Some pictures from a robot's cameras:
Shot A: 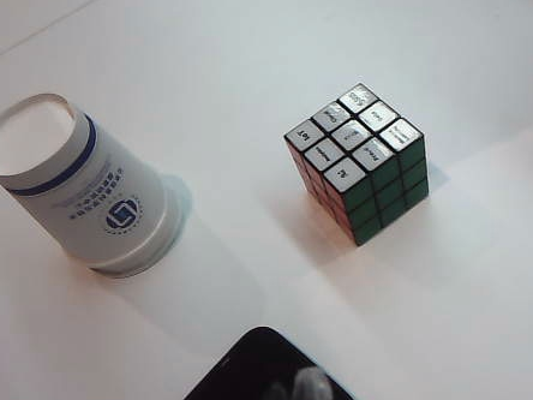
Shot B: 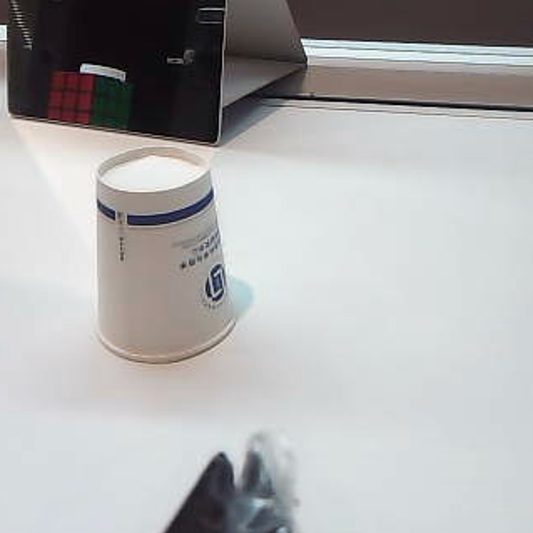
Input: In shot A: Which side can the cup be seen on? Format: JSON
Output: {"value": "left"}
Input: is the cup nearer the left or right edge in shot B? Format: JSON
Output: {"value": "left"}
